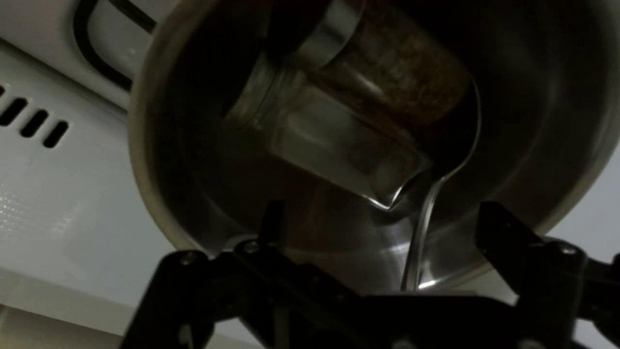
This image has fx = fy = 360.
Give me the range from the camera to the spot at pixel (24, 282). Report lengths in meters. 0.176 m.
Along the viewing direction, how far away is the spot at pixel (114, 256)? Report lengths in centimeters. 20.2 cm.
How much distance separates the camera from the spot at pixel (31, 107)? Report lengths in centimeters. 19.6 cm.
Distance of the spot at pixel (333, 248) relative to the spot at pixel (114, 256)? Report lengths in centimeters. 12.5 cm.
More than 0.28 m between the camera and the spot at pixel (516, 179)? No.
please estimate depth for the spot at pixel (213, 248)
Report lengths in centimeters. 15.8 cm.
